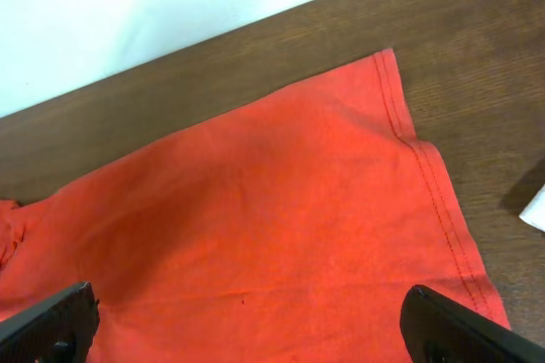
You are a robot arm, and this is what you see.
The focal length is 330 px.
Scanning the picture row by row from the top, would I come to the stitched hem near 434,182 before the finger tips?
Yes.
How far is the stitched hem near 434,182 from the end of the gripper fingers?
That's about 0.192 m.
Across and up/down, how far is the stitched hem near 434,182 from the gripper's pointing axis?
Move the gripper 0.130 m right and 0.026 m down.
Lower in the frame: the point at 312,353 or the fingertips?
In the frame, the point at 312,353 appears lower than the fingertips.
